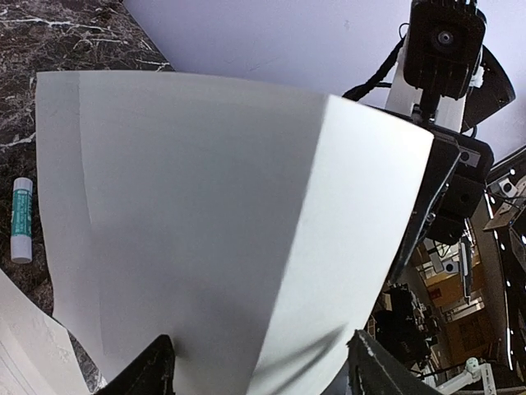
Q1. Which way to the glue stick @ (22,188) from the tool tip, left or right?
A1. left

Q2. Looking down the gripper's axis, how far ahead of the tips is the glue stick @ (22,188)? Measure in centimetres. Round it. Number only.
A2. 15

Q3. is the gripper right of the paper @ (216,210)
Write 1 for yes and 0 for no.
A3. 1

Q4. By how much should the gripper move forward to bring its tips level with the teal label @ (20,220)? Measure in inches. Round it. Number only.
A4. 5

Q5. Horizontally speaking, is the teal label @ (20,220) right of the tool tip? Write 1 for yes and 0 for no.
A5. 0

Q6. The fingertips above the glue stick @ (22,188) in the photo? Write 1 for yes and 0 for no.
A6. 0

